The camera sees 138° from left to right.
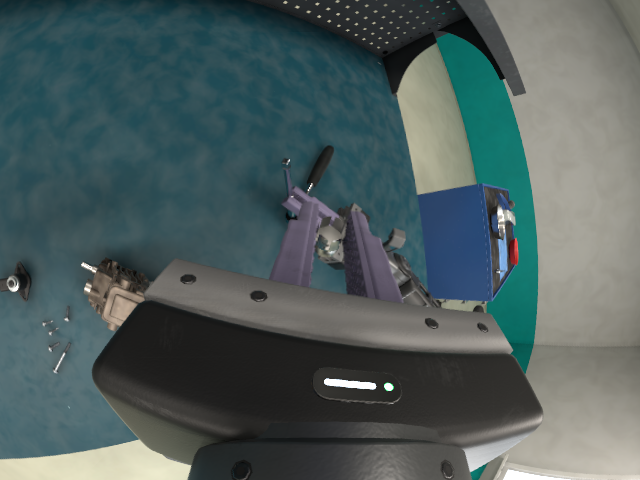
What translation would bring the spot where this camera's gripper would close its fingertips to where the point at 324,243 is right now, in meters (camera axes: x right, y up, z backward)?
(-0.005, -0.014, 0.016)

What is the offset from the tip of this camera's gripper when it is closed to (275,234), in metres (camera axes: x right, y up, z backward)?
(-0.089, -0.002, -0.298)

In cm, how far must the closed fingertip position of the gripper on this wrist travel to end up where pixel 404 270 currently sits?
36.2

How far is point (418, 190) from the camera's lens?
242.4cm

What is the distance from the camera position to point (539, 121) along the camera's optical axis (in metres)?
2.722

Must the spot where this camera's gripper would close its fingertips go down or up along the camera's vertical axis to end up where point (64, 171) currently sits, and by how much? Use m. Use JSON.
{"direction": "up", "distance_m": 0.088}

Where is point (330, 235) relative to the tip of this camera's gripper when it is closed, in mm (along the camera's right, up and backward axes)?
(0, -9, 4)

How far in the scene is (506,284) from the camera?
3.527 meters

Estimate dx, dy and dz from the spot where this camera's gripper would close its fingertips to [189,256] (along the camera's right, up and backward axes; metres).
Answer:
(-0.211, -0.038, -0.194)

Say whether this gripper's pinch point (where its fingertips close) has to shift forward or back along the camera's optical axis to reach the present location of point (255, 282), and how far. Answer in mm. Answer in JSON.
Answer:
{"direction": "back", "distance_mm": 112}

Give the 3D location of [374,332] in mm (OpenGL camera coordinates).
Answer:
(14, -24, -64)

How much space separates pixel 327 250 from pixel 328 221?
19mm

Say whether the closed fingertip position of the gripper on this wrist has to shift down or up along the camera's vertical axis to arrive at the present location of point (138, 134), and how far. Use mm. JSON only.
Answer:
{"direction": "up", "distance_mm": 154}

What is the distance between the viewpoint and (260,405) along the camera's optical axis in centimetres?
4.0

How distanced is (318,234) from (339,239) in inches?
0.79

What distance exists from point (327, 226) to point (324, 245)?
0.018 m

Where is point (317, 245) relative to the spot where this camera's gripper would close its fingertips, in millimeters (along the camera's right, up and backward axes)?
(-9, -16, 6)

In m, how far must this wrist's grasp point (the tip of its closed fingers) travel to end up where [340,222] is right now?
0.013

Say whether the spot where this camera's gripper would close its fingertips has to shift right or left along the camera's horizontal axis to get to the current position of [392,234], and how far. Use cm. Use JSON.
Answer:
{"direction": "right", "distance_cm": 11.6}

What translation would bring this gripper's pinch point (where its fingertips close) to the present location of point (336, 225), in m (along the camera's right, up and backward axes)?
(0.004, -0.002, 0.005)
